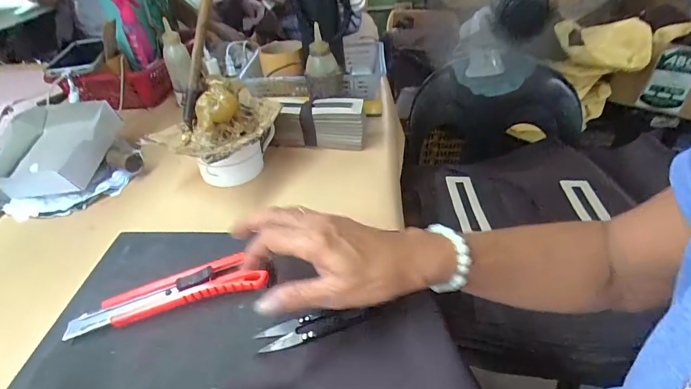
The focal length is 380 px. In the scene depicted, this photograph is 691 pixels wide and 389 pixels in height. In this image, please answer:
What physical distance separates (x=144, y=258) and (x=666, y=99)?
5.728ft

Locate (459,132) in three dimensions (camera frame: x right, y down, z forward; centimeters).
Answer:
(25.9, -14.2, 87.3)

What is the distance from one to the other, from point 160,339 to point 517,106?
83.1cm

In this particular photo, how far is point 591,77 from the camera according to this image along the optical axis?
1386 mm

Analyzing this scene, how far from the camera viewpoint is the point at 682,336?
18.5 cm

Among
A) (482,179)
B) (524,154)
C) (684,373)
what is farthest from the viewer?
(524,154)

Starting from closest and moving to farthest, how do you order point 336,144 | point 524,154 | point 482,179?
point 336,144
point 482,179
point 524,154

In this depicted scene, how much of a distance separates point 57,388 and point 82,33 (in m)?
2.16

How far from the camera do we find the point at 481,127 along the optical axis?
0.87 m

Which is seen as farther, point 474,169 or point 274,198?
point 474,169

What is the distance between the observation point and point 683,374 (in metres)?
0.18

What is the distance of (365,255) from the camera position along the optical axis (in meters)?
0.27

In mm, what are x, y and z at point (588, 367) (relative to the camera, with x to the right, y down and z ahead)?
(287, 204, 453)

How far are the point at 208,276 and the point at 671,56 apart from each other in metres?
1.73

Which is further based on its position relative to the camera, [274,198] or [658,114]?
[658,114]

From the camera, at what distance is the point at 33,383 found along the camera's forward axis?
0.910 ft

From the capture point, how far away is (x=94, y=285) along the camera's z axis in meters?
0.35

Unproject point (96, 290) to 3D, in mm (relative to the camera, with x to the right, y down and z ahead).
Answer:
(-222, 86, 342)

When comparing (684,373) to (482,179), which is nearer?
(684,373)

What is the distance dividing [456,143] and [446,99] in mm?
101

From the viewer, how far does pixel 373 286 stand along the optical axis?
0.862 feet

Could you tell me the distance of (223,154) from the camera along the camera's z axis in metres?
0.42

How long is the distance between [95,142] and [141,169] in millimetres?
61
